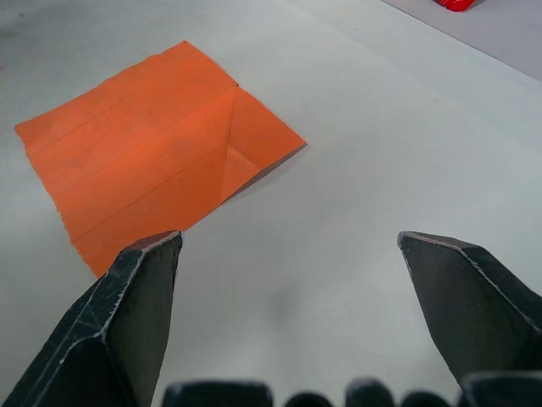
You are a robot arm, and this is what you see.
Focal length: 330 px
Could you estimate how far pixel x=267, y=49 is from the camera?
Maybe 24.2 cm.
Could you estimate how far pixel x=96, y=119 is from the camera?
Maybe 22.4 cm.
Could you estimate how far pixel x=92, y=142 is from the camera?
Maybe 21.4 cm.
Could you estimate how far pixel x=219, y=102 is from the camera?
Maybe 22.2 cm.
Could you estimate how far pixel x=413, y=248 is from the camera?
Maybe 9.7 cm.
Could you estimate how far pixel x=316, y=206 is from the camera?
Maybe 18.0 cm.
